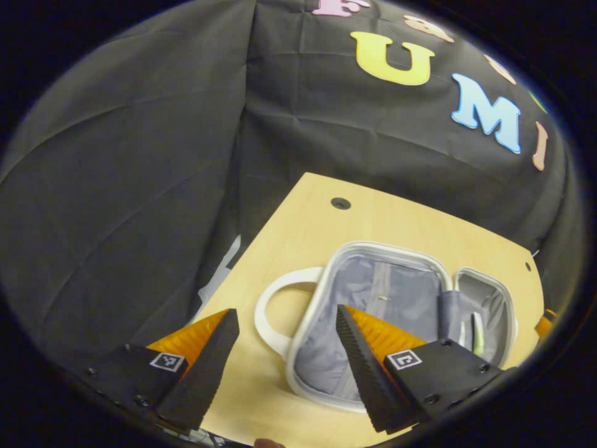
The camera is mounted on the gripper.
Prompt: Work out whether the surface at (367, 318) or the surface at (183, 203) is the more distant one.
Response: The surface at (183, 203).

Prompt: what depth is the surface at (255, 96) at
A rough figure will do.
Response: 30 in.

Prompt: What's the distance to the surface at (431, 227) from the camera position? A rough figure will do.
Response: 20 in.

